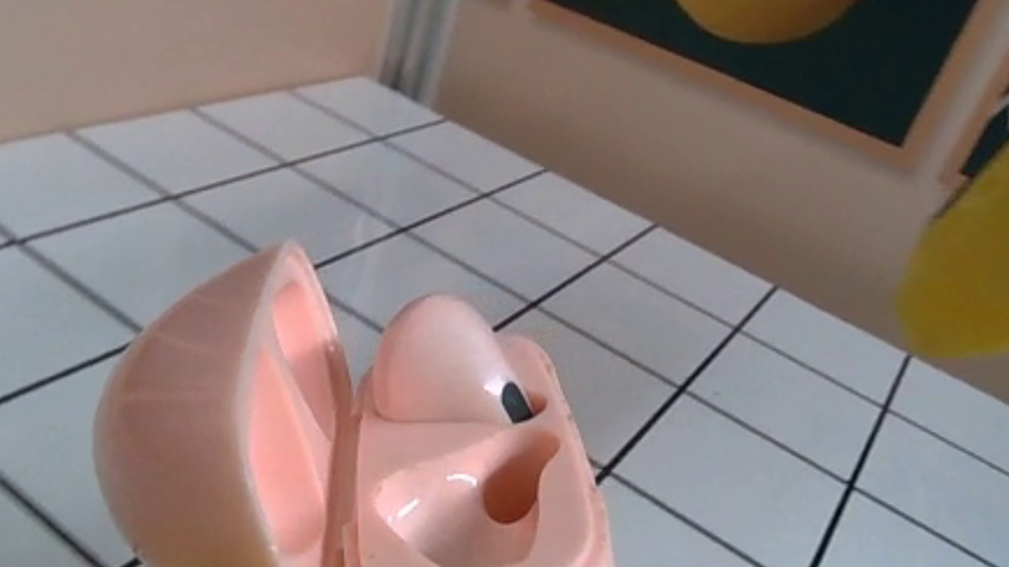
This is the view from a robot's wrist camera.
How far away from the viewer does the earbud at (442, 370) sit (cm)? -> 8.4 cm
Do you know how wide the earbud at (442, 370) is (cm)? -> 1.2 cm
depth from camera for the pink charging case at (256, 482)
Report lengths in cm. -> 6.3 cm
